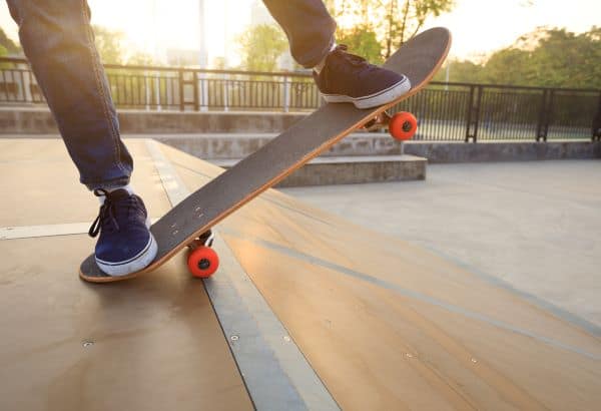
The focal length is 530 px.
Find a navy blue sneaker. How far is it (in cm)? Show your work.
Pixel: (358, 80)
Opposite edges: (314, 70), (407, 91)
Apparent size = sqrt((407 - 314)^2 + (91 - 70)^2) = 95 px
Physical size: about 18.1 cm
Depth = focal length * physical size / apparent size = 530 * 18.1 / 95 = 101.0 cm
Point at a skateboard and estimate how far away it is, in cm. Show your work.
Pixel: (280, 162)
Opposite edges: (85, 280), (449, 45)
Apparent size = sqrt((449 - 85)^2 + (280 - 45)^2) = 433 px
Physical size: about 79.9 cm
Depth = focal length * physical size / apparent size = 530 * 79.9 / 433 = 97.8 cm
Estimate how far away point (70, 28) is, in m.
0.77
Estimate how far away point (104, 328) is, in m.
0.71
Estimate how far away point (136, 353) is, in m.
0.67
